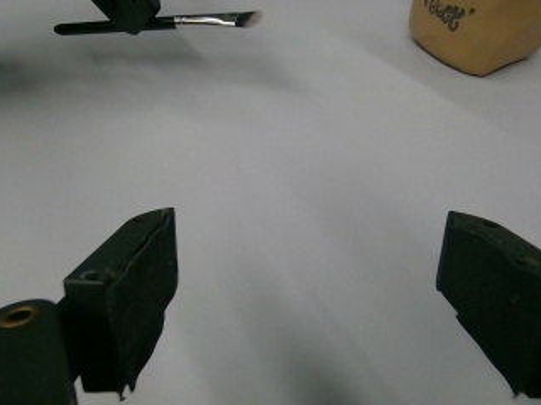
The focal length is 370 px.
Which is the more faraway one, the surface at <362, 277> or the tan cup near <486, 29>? The tan cup near <486, 29>.
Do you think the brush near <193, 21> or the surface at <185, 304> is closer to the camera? The surface at <185, 304>.
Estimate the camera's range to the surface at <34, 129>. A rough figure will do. 0.25 m.
